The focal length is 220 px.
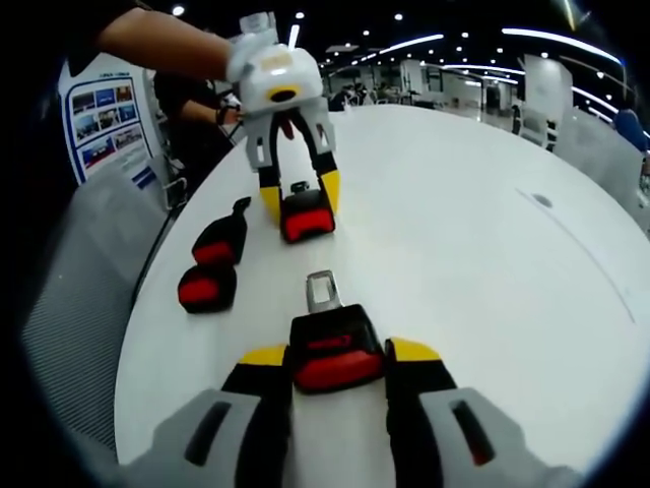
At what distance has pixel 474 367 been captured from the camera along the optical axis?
0.097m

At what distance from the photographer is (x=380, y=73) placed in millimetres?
4269

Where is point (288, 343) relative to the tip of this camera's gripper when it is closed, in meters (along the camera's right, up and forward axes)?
(-0.033, -0.002, 0.008)

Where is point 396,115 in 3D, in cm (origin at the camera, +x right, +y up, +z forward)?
(30.3, 63.0, 83.4)

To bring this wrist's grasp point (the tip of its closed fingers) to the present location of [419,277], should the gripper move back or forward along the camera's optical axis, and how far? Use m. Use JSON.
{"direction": "forward", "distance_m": 0.034}

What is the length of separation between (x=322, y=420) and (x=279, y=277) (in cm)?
12.2

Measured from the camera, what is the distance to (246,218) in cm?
27.1

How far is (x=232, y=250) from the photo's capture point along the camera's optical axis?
186 millimetres

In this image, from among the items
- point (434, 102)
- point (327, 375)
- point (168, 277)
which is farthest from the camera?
point (434, 102)

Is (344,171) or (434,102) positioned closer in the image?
(344,171)

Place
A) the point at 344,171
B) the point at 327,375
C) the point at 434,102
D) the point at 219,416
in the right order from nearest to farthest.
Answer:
the point at 219,416
the point at 327,375
the point at 344,171
the point at 434,102

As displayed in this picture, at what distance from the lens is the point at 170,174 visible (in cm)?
158.5

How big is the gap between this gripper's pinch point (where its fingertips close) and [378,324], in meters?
0.031

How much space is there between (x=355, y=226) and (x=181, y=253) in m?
0.230

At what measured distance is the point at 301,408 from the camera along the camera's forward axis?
99mm

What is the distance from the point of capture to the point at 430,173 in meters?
0.299

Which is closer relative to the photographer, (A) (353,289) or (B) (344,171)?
(A) (353,289)

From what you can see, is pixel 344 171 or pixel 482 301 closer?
pixel 482 301

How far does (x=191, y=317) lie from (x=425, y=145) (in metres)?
0.524

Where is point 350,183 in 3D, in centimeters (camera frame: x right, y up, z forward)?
(2.7, 9.5, 29.9)

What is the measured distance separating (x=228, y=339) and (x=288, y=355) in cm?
7.3

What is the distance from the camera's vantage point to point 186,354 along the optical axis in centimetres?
13.0

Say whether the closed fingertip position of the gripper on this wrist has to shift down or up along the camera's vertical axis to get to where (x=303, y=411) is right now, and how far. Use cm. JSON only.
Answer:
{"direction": "down", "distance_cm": 3.2}

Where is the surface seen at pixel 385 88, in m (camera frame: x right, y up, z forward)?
(1.347, 4.049, 4.181)

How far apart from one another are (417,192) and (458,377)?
0.223 metres

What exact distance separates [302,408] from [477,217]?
24.9 centimetres

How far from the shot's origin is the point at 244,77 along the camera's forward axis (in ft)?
0.397
